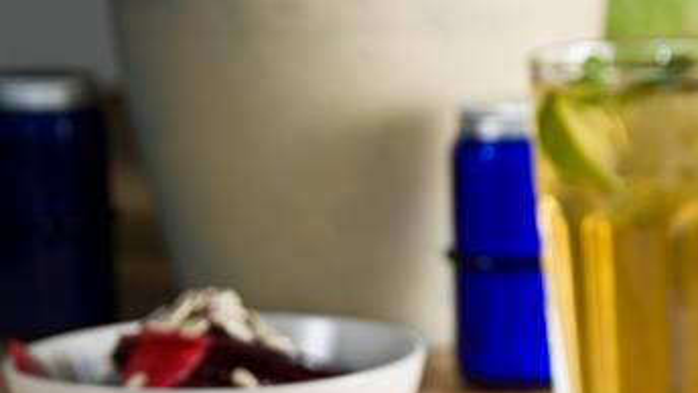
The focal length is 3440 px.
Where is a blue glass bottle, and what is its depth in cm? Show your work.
Location: (498, 252)
Opposite edges: (492, 106), (506, 387)
Size in pixels = sqrt((506 - 492)**2 + (387 - 106)**2) = 281 px
Actual size ~ 10.6 cm
Distance = focal length * actual size / size in pixels = 3440 * 10.6 / 281 = 129.8 cm
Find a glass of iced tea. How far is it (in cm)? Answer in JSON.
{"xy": [658, 244], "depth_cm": 115.5}
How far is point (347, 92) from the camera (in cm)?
132.1
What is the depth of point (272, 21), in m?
1.31
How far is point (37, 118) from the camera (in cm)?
136.0
